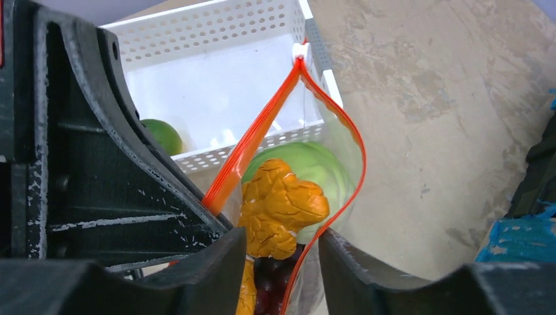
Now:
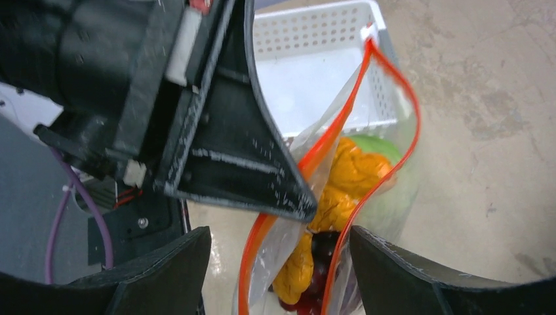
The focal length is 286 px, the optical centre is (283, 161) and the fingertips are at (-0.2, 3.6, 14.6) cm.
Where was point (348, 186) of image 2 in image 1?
[282, 217]
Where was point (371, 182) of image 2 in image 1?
[304, 215]
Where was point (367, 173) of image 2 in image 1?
[300, 206]
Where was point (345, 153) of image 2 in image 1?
[279, 179]
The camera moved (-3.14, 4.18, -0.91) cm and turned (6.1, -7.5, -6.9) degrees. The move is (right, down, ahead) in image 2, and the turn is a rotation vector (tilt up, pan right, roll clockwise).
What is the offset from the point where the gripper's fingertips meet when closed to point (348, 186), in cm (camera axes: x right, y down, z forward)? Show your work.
Match in image 1: (282, 217)
Lens distortion: small
Corrected for the turn = (282, 217) rotated by (-6.1, 7.5, 6.9) degrees = (311, 252)
Disparity in y = 252 − 186 = 66 px
Pixels from centre = 252 − 161 = 91 px
Depth = (focal length × move down − pixels from centre × move ahead) / disparity = (286 × 4.18 − 91 × (-0.91)) / 66 = (1195.48 − (-82.81)) / 66 = 1278.29 / 66 = 19.4 cm
Right of the camera = (x − centre x) × depth / focal length = (348 − 283) × 19.4 / 286 = 4.4 cm
Down from the camera = (y − centre y) × depth / focal length = (186 − 161) × 19.4 / 286 = 1.7 cm
Offset = (right, down, depth) − fingertips = (4.4, 1.7, 19.4) − (-0.2, 3.6, 14.6) = (4.6, -1.9, 4.8) cm
Would the fingertips close on that exact spot? no
